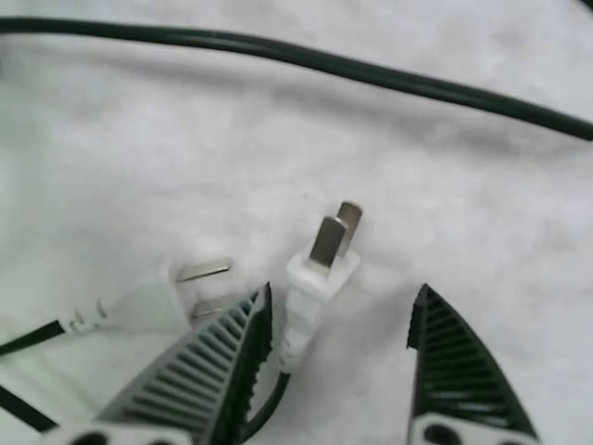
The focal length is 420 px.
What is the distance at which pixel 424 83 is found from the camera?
0.308 feet

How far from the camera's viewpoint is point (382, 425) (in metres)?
0.15

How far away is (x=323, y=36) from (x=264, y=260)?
0.207 ft

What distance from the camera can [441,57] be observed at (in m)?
0.10

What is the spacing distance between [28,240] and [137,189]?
0.04 m

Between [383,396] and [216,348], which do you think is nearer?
[216,348]

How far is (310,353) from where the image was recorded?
0.456ft

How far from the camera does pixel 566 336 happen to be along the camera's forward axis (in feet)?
0.44

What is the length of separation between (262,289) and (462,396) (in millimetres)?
60

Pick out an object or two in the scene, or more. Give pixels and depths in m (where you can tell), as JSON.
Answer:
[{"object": "white two-prong plug", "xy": [320, 269]}, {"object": "white table", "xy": [482, 205], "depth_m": 0.117}]

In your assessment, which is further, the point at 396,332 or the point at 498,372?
the point at 396,332

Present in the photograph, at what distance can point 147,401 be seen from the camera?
87mm

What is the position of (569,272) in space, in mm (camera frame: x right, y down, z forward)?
(83, 16, 124)

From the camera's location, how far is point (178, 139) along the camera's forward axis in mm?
112

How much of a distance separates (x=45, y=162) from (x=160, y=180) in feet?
0.10

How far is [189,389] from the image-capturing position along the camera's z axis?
0.09m

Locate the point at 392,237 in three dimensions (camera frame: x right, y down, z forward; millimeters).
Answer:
(30, 6, 121)
